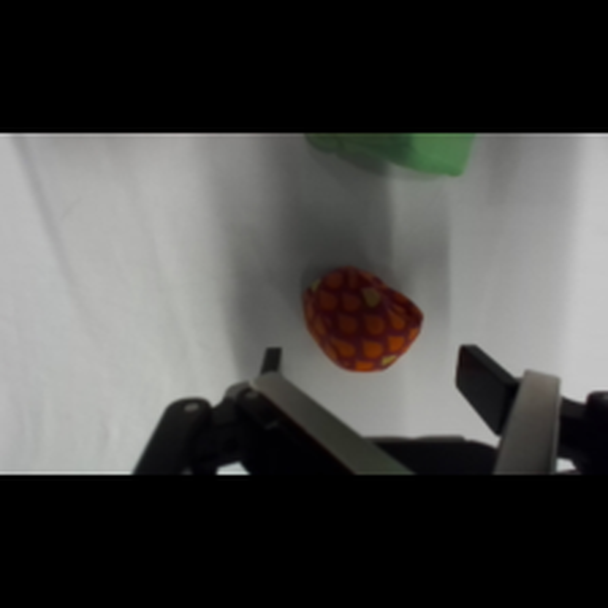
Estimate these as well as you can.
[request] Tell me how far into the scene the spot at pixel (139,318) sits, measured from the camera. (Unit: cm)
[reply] 22.8 centimeters
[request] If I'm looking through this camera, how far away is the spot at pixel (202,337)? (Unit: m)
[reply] 0.233 meters
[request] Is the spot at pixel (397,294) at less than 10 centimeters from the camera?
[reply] no
